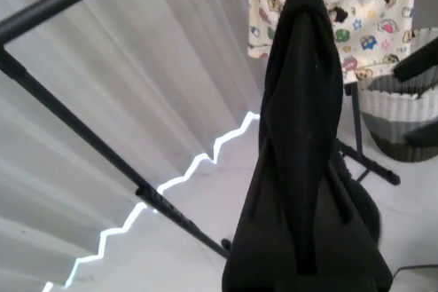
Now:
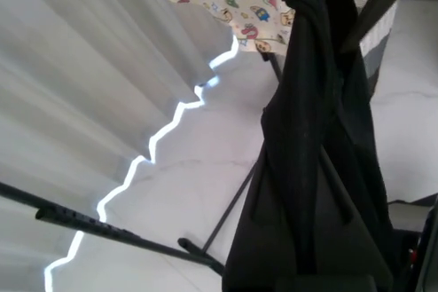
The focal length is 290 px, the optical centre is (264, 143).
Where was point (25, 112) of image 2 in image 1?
[126, 95]
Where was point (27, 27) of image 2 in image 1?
[148, 27]
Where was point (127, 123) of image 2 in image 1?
[201, 122]
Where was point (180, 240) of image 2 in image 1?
[223, 241]
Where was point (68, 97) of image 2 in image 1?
[162, 89]
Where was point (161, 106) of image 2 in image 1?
[234, 112]
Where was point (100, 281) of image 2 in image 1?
[145, 258]
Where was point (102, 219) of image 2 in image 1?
hidden
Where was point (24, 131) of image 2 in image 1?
[121, 111]
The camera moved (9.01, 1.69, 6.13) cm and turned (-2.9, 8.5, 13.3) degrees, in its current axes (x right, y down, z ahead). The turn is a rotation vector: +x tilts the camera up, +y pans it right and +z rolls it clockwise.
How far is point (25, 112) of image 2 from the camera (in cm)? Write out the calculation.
In image 1: (126, 95)
Lens distortion: too large to triangulate
Depth: about 107.7 cm
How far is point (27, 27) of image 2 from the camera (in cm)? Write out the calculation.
In image 1: (148, 27)
Lens distortion: too large to triangulate
Depth: about 98.4 cm
